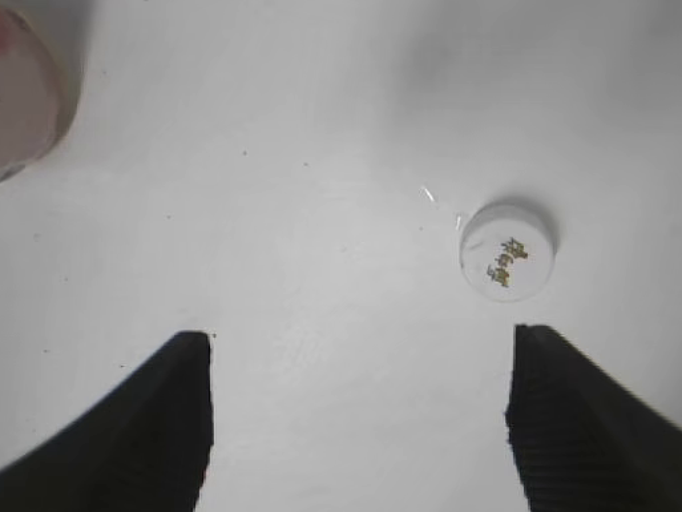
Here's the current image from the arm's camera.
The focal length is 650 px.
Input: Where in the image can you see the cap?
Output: <508, 254>
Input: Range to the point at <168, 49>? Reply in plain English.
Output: Its depth is about 214 mm.
